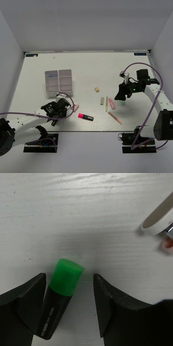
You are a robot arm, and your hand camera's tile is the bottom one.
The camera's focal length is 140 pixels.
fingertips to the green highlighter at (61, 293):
1.9 centimeters
